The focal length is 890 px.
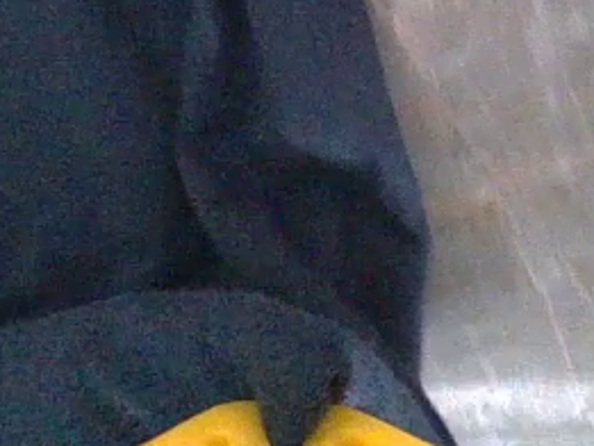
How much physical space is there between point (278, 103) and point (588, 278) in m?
0.074

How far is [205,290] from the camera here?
0.208m

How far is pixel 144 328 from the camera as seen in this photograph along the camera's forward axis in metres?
0.196

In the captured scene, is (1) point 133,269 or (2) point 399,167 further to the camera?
(1) point 133,269

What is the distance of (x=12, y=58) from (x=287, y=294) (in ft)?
0.276

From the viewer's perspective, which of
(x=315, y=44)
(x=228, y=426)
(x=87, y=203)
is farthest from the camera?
(x=87, y=203)

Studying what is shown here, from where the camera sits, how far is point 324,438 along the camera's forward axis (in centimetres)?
8.5

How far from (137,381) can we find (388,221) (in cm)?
6.3

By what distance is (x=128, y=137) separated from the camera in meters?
0.202

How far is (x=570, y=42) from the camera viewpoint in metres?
0.176

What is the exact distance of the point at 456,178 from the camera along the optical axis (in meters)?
0.190

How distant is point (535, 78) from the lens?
18.0cm

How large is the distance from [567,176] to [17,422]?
0.435 ft

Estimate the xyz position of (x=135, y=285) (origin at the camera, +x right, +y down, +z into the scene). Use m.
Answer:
(-0.038, 0.014, 0.212)

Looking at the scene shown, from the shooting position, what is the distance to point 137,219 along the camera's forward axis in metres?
0.207

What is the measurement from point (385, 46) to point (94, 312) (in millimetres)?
87

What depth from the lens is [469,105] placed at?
7.29 inches

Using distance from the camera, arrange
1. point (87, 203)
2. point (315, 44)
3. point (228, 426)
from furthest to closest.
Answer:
point (87, 203) → point (315, 44) → point (228, 426)

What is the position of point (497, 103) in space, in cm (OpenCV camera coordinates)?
(4.2, -2.5, 18.4)

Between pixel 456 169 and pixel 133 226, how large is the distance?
75 mm

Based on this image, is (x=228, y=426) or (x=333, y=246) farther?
(x=333, y=246)

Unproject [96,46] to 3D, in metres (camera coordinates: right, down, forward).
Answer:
(-0.045, -0.040, 0.199)

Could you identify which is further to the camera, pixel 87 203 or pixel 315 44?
pixel 87 203
